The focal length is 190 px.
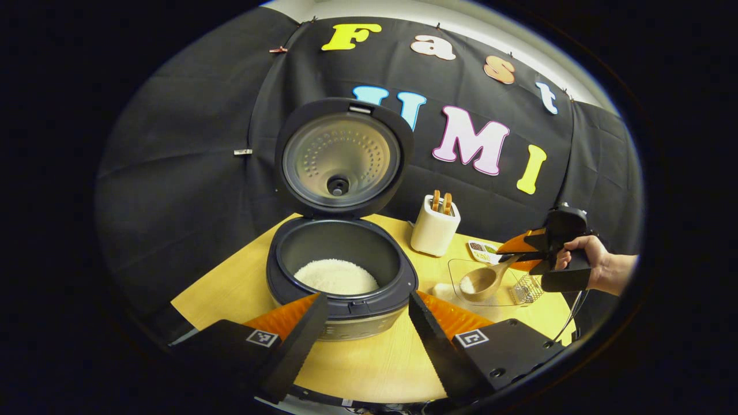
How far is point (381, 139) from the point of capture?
280 mm

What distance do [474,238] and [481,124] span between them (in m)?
0.60

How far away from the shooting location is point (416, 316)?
112 millimetres

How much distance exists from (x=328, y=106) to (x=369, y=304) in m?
0.30

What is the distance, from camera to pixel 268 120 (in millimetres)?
684

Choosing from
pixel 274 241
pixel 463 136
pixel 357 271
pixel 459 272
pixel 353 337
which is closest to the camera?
pixel 353 337

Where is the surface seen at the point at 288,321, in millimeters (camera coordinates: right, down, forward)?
(-51, 79, 88)

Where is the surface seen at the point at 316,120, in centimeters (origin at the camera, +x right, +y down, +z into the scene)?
(-7.5, -14.6, 22.3)

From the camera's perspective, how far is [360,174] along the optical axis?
33.2cm

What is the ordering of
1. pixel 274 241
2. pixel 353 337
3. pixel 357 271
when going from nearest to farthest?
pixel 353 337 < pixel 274 241 < pixel 357 271

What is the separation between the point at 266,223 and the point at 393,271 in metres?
0.81

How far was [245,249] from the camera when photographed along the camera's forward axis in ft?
1.35

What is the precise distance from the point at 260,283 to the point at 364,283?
0.759ft

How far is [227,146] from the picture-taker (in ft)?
1.91

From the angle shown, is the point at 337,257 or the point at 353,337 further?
the point at 337,257

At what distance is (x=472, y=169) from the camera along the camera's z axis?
719mm

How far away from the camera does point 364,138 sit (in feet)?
0.90

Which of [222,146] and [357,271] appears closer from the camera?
[357,271]

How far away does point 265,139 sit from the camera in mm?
713

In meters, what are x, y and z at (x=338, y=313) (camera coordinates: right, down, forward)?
(-0.036, 0.132, 0.179)

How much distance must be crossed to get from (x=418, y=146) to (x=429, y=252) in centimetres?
49.1

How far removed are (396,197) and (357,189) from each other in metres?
0.47

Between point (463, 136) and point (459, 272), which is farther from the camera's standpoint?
point (463, 136)
